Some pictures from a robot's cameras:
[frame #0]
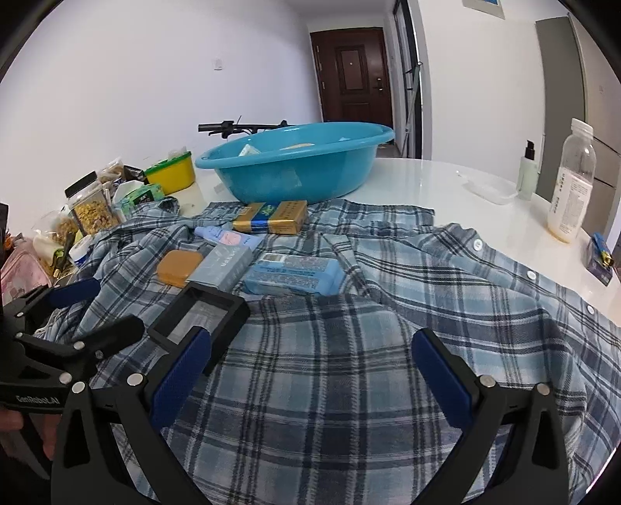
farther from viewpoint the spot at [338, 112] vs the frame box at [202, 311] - The spot at [338, 112].
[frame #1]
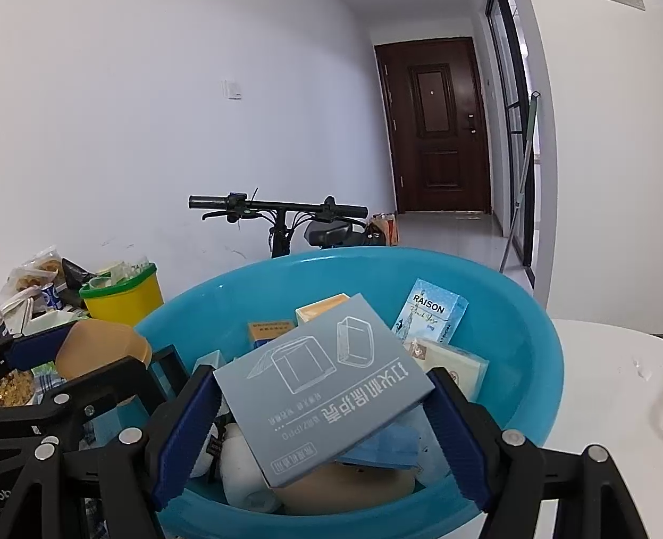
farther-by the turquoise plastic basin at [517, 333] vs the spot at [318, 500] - 8 cm.
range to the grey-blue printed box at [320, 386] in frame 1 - 10 cm.
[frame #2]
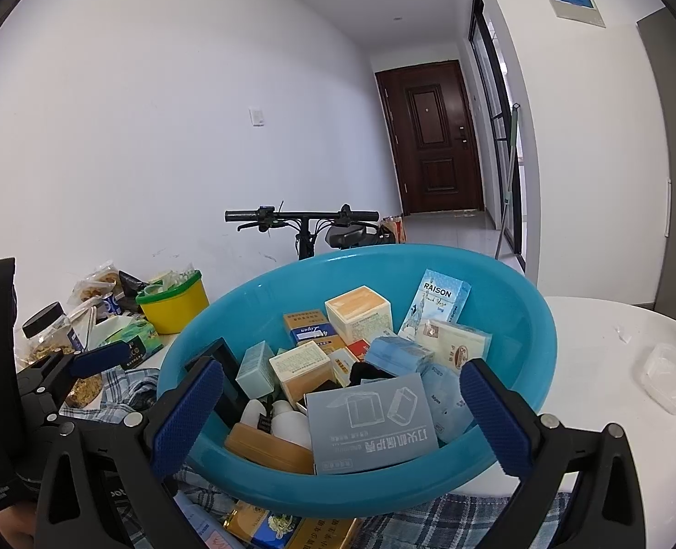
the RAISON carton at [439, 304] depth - 29 cm.
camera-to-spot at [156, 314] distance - 45 cm.
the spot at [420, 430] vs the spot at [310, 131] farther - The spot at [310, 131].
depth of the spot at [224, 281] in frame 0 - 21 cm.
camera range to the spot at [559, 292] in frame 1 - 121 cm.
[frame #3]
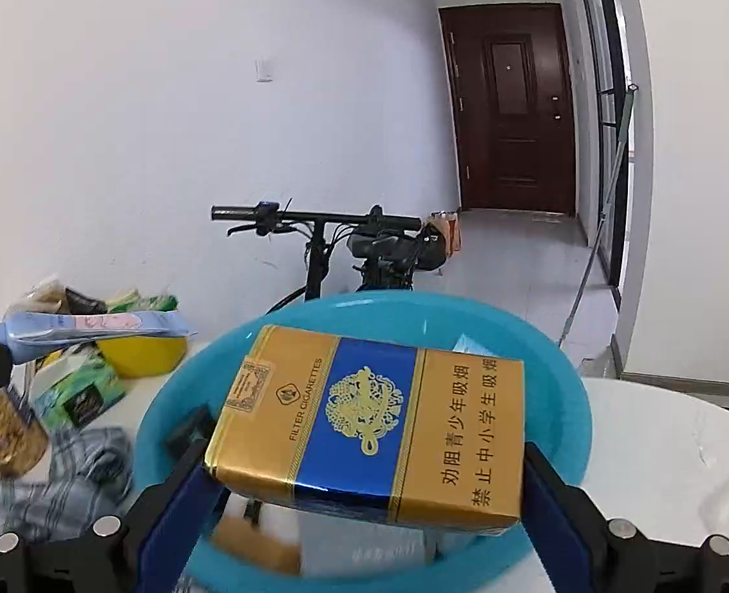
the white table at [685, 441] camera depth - 28 cm.
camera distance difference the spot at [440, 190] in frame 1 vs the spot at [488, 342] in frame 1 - 352 cm.
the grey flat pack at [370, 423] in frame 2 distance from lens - 13 cm.
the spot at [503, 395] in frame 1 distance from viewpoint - 19 cm.
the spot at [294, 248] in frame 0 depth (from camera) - 26 cm.
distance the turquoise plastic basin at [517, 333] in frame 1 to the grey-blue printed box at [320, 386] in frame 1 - 18 cm.
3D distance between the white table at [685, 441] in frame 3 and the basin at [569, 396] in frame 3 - 19 cm.
